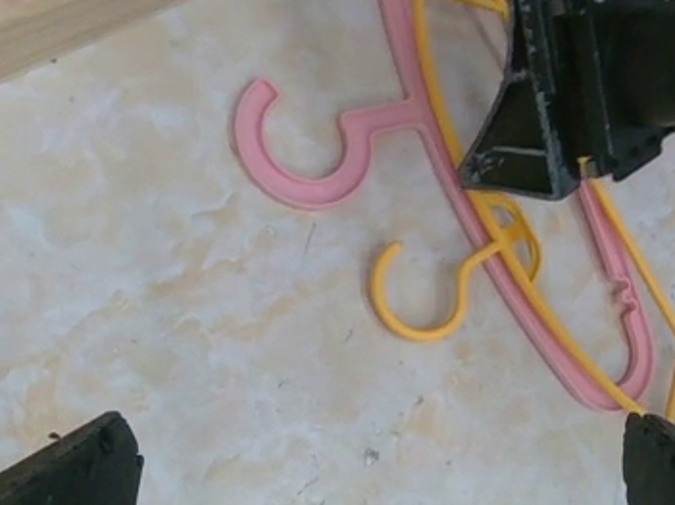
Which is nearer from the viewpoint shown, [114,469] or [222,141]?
[114,469]

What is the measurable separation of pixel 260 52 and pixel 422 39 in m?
0.10

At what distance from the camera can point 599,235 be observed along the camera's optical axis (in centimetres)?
52.7

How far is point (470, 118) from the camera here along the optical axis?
20.39 inches

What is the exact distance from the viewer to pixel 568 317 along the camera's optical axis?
0.51m

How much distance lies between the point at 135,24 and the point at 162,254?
12.1cm

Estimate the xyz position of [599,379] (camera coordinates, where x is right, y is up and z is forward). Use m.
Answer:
(0.160, -0.077, 0.494)

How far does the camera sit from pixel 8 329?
373 millimetres

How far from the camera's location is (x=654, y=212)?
0.57 metres

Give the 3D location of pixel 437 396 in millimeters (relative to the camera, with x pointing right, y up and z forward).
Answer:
(56, -80, 455)

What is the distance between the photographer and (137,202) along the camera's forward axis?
41.4cm

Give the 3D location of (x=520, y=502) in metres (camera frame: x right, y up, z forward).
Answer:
(0.105, -0.143, 0.459)

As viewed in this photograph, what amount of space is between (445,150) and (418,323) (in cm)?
10.7

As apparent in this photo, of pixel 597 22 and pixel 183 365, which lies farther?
pixel 183 365

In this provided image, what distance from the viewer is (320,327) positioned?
0.44m

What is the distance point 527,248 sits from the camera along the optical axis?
50.7cm

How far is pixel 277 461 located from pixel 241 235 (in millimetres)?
117

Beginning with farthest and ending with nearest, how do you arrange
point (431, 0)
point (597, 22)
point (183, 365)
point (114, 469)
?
point (431, 0), point (183, 365), point (597, 22), point (114, 469)

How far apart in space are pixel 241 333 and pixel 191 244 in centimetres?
5.0

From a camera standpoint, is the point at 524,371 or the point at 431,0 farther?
the point at 431,0

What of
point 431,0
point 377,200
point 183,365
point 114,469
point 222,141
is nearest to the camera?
point 114,469

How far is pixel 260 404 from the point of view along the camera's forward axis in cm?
41.2

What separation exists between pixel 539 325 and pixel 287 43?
0.22 metres
